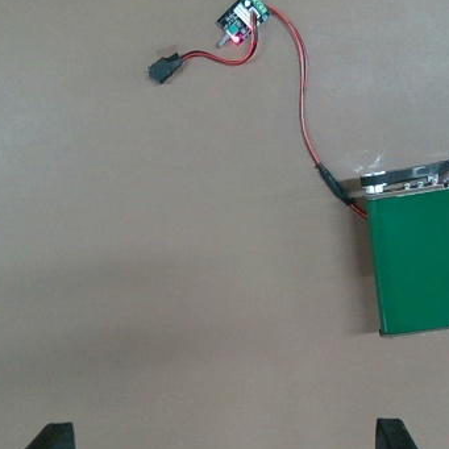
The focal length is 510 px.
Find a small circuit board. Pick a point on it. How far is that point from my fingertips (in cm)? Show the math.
Where the fingertips would meet: pixel (229, 433), depth ≈ 16.4 cm
Small circuit board: pixel (235, 23), depth ≈ 55.6 cm
Ahead = object depth − fingertip depth = 55.6 − 16.4 = 39.2 cm
Right of the fingertips ≈ -1.8 cm
Down from the fingertips ≈ -30.0 cm
Straight-line distance = √(ahead² + right² + down²) = √(39.2² + (-1.8)² + (-30.0)²) = 49.4 cm
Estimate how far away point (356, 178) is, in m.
0.59
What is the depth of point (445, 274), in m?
0.54
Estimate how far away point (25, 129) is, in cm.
58.5
